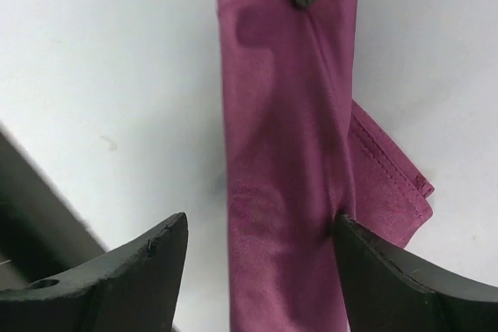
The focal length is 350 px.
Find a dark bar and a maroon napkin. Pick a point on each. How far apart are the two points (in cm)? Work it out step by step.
Dark bar: at (30, 234), depth ≈ 17.5 cm
Maroon napkin: at (285, 190), depth ≈ 15.0 cm
Offset in the image plane ≈ 13.0 cm
Depth offset = 17.5 - 15.0 = 2.5 cm
Total distance = √(offset in the image plane² + depth offset²) = √(13.0² + 2.5²) = 13.2 cm
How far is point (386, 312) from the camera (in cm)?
8.7
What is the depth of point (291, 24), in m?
0.138
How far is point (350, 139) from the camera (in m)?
0.163
